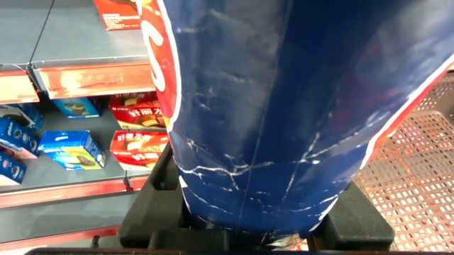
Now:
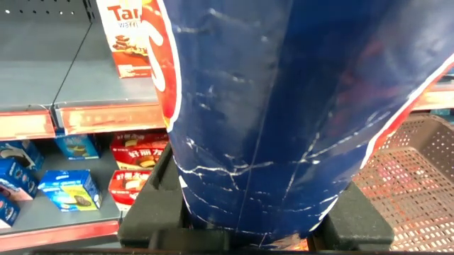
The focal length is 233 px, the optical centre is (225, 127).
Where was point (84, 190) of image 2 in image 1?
[85, 151]
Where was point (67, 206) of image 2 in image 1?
[72, 165]
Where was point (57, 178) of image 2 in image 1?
[56, 139]
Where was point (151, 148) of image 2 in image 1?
[152, 107]
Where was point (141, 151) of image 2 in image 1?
[142, 111]
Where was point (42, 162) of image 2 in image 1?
[42, 120]
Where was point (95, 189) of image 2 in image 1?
[97, 149]
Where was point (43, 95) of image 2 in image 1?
[17, 51]
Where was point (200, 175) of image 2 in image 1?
on the gripper
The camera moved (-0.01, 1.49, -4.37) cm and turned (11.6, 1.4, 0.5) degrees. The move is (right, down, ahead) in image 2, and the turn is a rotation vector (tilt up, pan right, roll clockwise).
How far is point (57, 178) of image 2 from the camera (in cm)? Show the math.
Same point in image 1: (56, 139)
Lens distortion: small
With the camera's turn undone = (56, 139) rotated by (-11.6, -1.4, -0.5) degrees = (42, 190)
Parallax in x = 42 − 57 = -15 px
Pixels from centre = 42 − 225 = -183 px
Depth = (focal length × move right − pixels from centre × move ahead) ÷ parallax = (233 × (-0.01) − (-183) × (-4.37)) ÷ (-15) = (-2.33 − 799.71) ÷ (-15) = -802.04 ÷ (-15) = 53.5 cm
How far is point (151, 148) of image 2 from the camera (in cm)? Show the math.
Same point in image 1: (152, 107)
Lens distortion: small
With the camera's turn undone = (152, 107) rotated by (-11.6, -1.4, -0.5) degrees = (145, 155)
Parallax in y = 155 − 148 = 7 px, too small to triangulate
Depth ≈ 61.9 cm
